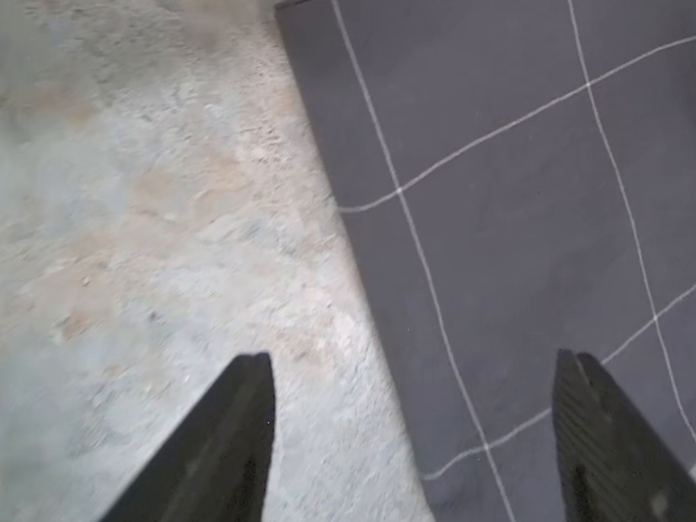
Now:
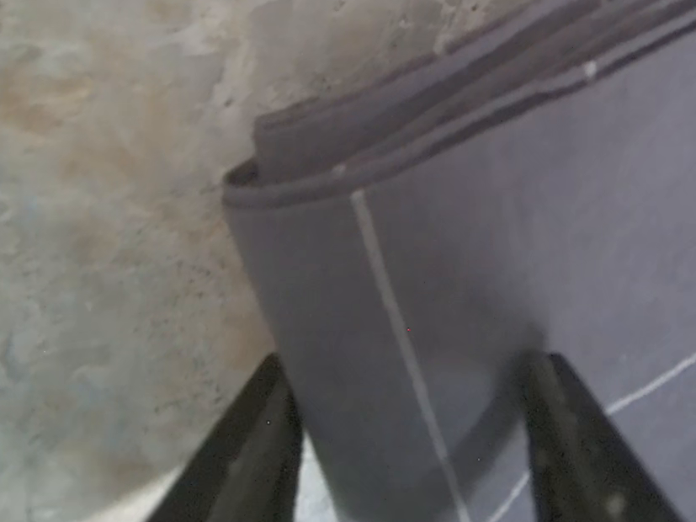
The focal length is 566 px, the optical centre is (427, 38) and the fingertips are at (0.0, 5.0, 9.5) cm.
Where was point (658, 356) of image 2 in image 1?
[497, 117]
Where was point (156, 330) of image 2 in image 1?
[241, 90]
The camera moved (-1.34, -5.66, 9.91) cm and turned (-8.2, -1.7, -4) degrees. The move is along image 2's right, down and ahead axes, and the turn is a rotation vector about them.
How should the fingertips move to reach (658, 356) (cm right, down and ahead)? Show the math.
Match in image 1: (497, 117)
Lens distortion: small
Without the rotation = (497, 117) rotated by (8.2, 1.7, 4) degrees = (510, 41)
Disparity in y = 41 - 356 = -315 px
Pixels from centre = 41 - 38 = 3 px
Depth = (focal length * move down - pixels from centre * move ahead) / disparity = (566 * (-5.66) - 3 * 9.91) / (-315) = (-3203.56 - 29.73) / (-315) = -3233.29 / (-315) = 10.3 cm
Right of the camera ≈ 4.2 cm
Down from the camera ≈ 5.4 cm
Offset = (right, down, depth) - fingertips = (4.2, 5.4, 10.3) - (0.0, 5.0, 9.5) = (4.2, 0.4, 0.8) cm
Would closing now pinch that exact spot? maybe
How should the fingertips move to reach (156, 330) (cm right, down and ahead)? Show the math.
Match in image 1: (241, 90)
Lens distortion: small
Without the rotation = (241, 90) rotated by (8.2, 1.7, 4) degrees = (259, -4)
Disparity in y = -4 - 330 = -334 px
Pixels from centre = -4 - 38 = -42 px
Depth = (focal length * move down - pixels from centre * move ahead) / disparity = (566 * (-5.66) - (-42) * 9.91) / (-334) = (-3203.56 - (-416.22)) / (-334) = -2787.34 / (-334) = 8.3 cm
Right of the camera ≈ -4.0 cm
Down from the camera ≈ 4.0 cm
Offset = (right, down, depth) - fingertips = (-4.0, 4.0, 8.3) - (0.0, 5.0, 9.5) = (-4.0, -1.0, -1.2) cm
Would closing now pinch that exact spot? maybe
